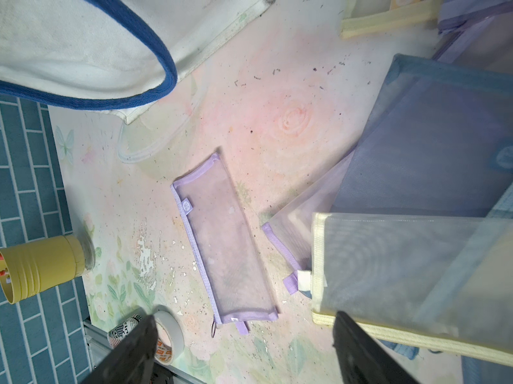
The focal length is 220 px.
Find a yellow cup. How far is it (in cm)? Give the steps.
Pixel: (43, 263)
Endpoints: (33, 241), (48, 288)
Size in pixels = sqrt((48 - 33)**2 + (288 - 241)**2) = 49 px
True size ~ 10.6 cm
Depth = focal length * true size / size in pixels = 220 * 10.6 / 49 = 47.6 cm
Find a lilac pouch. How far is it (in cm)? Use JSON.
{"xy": [203, 191], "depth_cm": 33.9}
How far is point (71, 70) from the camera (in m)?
0.213
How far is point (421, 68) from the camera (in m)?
0.171
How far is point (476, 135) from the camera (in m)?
0.163
